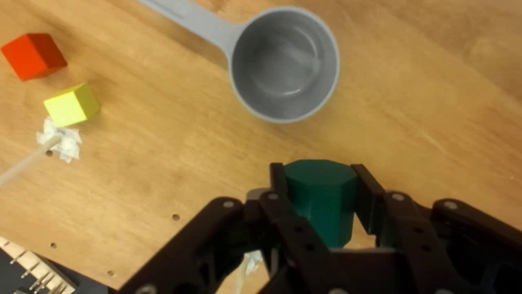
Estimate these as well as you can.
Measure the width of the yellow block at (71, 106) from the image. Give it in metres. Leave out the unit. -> 0.032
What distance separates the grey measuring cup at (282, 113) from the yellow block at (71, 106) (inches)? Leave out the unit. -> 8.0
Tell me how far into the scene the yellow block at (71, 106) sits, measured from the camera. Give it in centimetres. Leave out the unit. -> 28.7
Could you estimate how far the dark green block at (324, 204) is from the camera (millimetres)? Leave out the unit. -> 140
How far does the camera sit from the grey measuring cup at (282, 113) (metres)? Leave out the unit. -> 0.257
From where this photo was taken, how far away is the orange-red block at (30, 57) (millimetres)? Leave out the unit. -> 272
